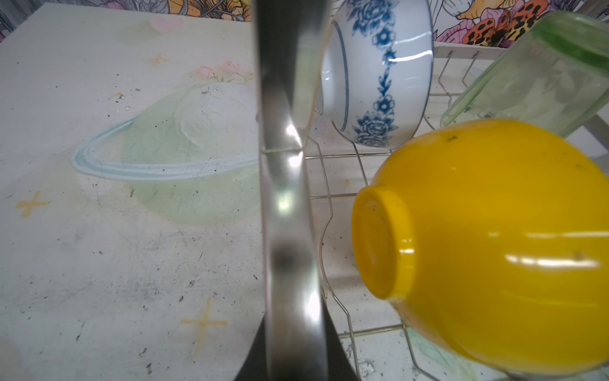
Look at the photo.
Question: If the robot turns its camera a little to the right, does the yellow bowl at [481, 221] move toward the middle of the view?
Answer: yes

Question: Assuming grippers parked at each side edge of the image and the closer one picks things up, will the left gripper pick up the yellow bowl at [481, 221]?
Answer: no

